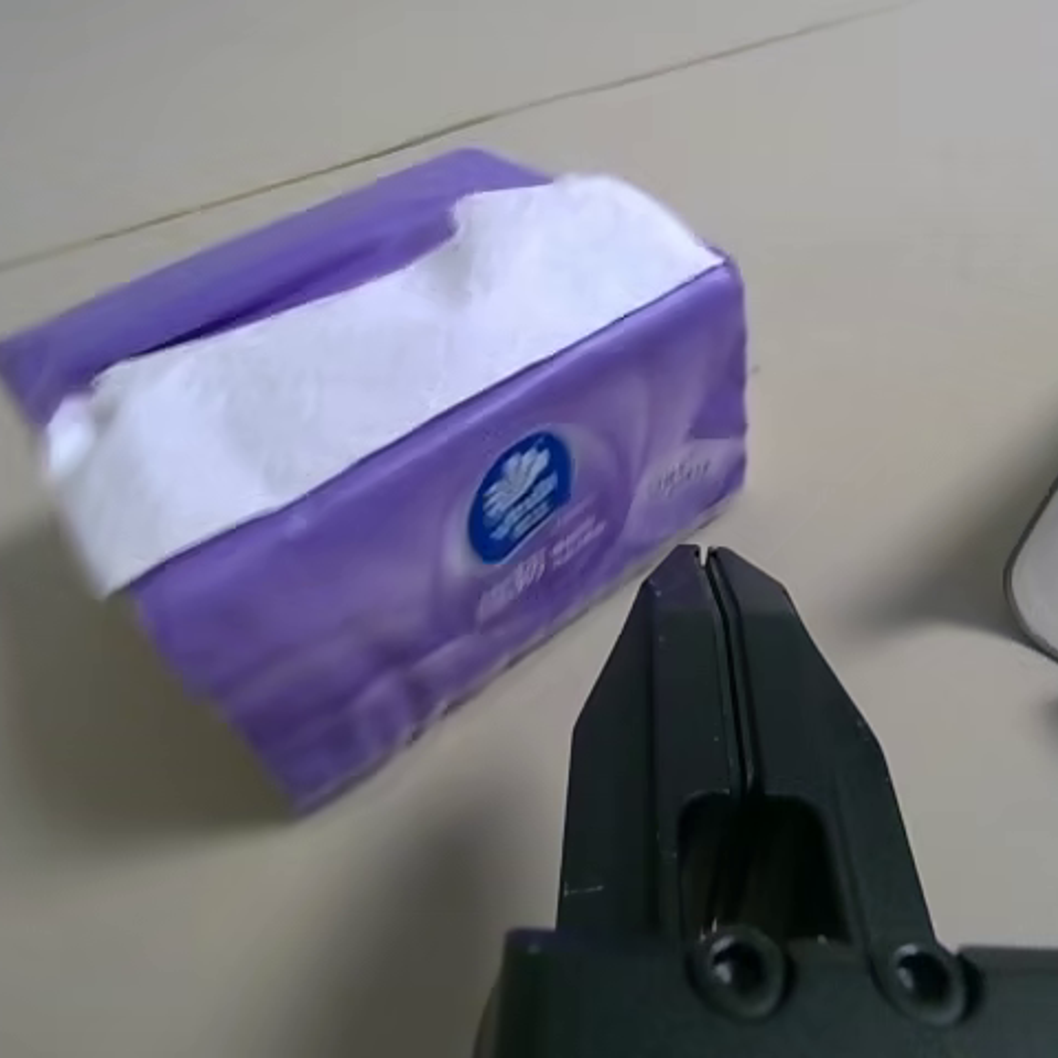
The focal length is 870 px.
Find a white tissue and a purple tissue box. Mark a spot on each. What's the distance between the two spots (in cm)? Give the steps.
White tissue: at (195, 439), depth ≈ 13.4 cm
Purple tissue box: at (338, 618), depth ≈ 13.6 cm
Gap in the image plane ≈ 3.5 cm
Depth gap = 13.6 - 13.4 = 0.2 cm
Distance = sqrt(gap in the image plane^2 + depth gap^2) = sqrt(3.5^2 + 0.2^2) = 3.5 cm
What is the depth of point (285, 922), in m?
0.149
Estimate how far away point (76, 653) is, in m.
0.192
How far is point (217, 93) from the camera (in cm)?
42.6
